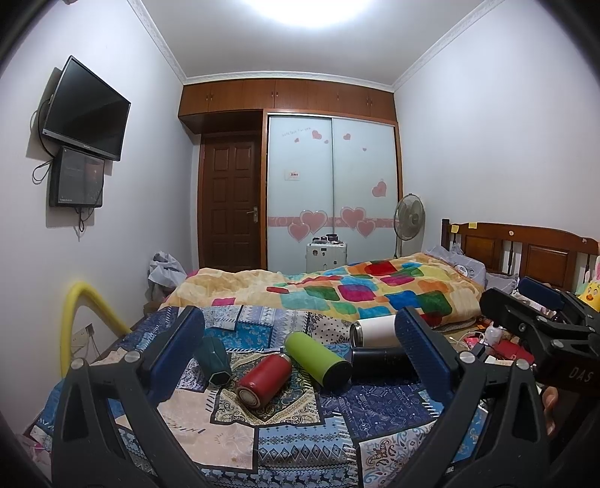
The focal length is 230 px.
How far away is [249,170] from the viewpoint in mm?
2816

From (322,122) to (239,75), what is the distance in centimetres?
112.9

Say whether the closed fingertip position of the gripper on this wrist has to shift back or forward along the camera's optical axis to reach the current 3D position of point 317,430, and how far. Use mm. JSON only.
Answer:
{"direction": "forward", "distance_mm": 126}

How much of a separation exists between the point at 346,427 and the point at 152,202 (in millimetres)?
2143

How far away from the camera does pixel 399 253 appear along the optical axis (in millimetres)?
2224

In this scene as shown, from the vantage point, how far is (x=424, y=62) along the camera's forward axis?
59.13 inches

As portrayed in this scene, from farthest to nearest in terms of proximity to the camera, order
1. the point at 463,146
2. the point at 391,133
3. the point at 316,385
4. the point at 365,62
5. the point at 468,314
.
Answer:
the point at 391,133, the point at 365,62, the point at 463,146, the point at 468,314, the point at 316,385

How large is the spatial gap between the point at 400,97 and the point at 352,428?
2.94 m

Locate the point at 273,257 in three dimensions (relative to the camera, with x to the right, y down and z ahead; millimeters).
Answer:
(-278, 164, 2384)

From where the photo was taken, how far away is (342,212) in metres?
2.39

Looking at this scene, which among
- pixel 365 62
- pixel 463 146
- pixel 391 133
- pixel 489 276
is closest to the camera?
pixel 489 276

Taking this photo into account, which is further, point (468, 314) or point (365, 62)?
point (365, 62)

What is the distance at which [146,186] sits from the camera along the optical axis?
161.5 centimetres

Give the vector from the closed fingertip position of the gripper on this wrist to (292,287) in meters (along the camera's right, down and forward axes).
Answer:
(-0.037, 0.167, 0.885)

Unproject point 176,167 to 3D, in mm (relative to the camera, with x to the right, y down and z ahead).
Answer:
(-1404, -831, 2232)

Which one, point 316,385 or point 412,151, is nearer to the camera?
point 316,385

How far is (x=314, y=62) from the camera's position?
1896 millimetres

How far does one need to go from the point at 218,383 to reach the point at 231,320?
35.3 centimetres

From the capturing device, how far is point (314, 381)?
0.38 meters

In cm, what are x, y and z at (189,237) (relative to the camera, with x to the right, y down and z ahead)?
(-143.8, -6.2, 275.6)

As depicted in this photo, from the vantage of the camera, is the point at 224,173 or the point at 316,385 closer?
the point at 316,385

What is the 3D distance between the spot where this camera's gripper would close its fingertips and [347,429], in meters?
0.28

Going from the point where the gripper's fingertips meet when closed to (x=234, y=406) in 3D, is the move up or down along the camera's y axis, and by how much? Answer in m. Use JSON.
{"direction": "down", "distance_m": 0.235}

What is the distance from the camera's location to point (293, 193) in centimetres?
234.2

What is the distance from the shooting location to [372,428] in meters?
0.25

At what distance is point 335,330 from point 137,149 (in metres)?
1.87

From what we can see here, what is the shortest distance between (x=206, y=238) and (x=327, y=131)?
6.526 ft
